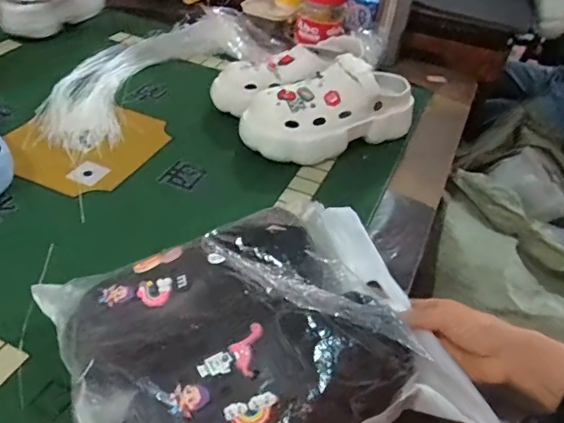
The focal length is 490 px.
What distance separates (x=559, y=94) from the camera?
4.643 ft

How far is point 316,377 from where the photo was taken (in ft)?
1.154

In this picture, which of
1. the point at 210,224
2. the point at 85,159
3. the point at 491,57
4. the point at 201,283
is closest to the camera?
the point at 201,283

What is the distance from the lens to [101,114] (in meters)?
0.781

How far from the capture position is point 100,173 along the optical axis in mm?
674

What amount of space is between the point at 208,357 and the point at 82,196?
1.182 feet

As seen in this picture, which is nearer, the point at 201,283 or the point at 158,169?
the point at 201,283

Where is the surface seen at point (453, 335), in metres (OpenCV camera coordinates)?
(0.156, 0.113, 0.445)

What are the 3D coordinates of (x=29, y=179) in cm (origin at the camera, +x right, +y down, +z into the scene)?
(-34.2, -4.4, 65.5)

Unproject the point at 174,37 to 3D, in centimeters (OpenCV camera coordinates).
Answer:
(-21.4, -34.7, 98.3)

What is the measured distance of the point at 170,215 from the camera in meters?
0.636

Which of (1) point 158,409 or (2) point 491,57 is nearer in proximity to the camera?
(1) point 158,409

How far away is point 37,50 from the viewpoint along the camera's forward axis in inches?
37.65

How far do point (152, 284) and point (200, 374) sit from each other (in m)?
0.099

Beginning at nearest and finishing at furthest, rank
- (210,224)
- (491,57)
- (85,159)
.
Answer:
(210,224) → (85,159) → (491,57)

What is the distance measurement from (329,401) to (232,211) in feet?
1.138

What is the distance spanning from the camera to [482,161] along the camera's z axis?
1229mm

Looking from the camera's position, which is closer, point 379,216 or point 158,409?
point 158,409

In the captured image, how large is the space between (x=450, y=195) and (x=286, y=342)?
0.543 meters

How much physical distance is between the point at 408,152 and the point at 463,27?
399 mm

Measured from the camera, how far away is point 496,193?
32.35 inches

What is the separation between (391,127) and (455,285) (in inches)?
10.36

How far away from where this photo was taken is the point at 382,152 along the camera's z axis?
0.791 m
